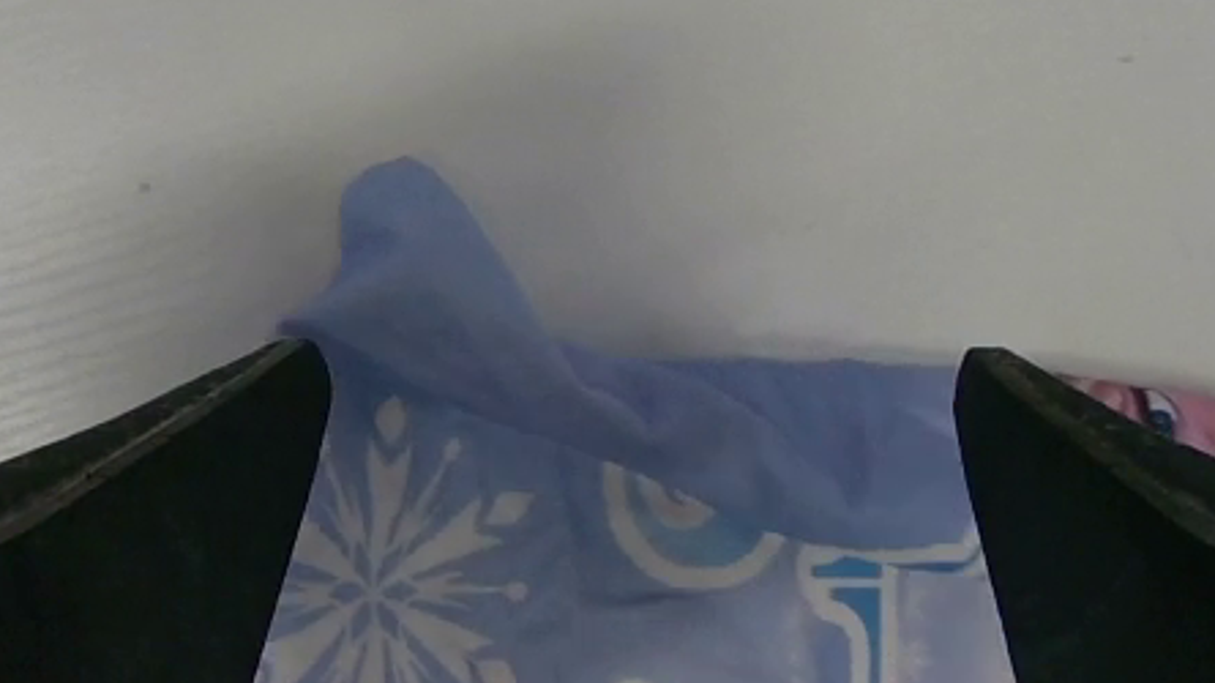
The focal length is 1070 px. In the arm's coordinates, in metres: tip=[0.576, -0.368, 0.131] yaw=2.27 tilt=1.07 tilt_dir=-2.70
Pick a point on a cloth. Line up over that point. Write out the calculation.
Cloth: at (626, 621)
Where the gripper would land: (489, 369)
Gap right in the image ≈ 0.036 m
Gap up in the image ≈ -0.055 m
Image right, in the arm's axes = (cos(yaw), sin(yaw)) = (cos(2.27), sin(2.27)) = (-0.644, 0.765)
Image up, in the arm's axes = (-sin(yaw), cos(yaw)) = (-0.765, -0.644)
Move = gap right * image right + gap up * image up = 0.036 * (-0.644, 0.765) + (-0.055) * (-0.765, -0.644) = (0.019, 0.063) m
Goal = tip + move = (0.576, -0.368) + (0.019, 0.063) = (0.595, -0.305) m
Distance to move = sqrt(0.019^2 + 0.063^2) = 0.066 m
Lined up before the move (within 0.02 m)? 0.066 >= 0.02, so no
